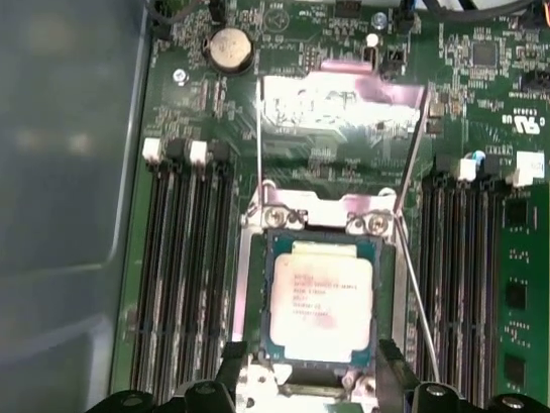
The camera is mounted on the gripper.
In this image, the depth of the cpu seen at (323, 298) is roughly 17.2 cm.
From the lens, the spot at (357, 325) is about 17.1 cm away.
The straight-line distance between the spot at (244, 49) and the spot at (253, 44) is 0.8 cm.
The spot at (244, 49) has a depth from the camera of 18.7 cm.
